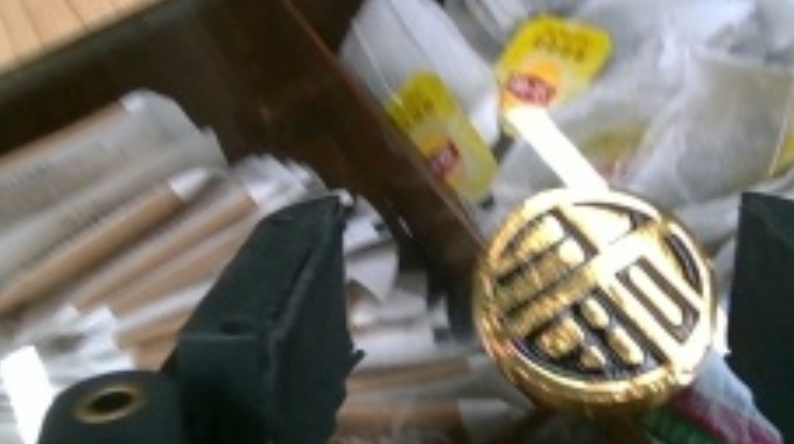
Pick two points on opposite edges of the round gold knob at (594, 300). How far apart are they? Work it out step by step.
Actual size ≈ 3.1 cm
Endpoints: (594, 194), (594, 410)
Size in the image = 410 − 194 = 216 px
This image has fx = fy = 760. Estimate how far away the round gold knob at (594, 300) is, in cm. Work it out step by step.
Distance = focal length × actual size / size in the image = 760 × 3.1 / 216 = 10.9 cm
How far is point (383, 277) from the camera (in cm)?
15.4
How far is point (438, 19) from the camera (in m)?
0.18
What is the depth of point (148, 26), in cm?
17.6
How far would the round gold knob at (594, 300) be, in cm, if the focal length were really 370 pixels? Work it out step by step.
Distance = focal length × actual size / size in the image = 370 × 3.1 / 216 = 5.3 cm
